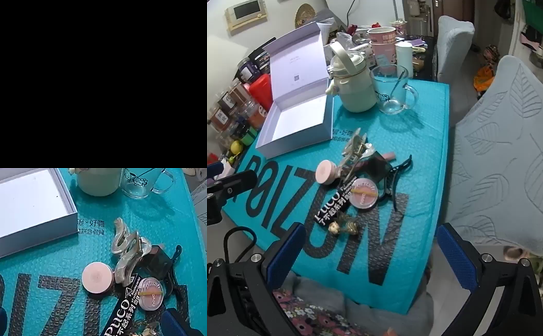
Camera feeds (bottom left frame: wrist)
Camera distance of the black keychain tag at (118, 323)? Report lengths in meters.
0.267m.
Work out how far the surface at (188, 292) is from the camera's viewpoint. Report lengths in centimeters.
32.4cm.
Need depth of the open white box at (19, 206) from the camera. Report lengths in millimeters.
369mm.
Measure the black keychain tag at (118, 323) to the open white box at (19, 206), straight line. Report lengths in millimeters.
310mm.
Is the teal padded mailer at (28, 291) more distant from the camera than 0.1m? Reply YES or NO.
YES.
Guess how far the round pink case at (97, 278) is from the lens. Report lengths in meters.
0.292m.
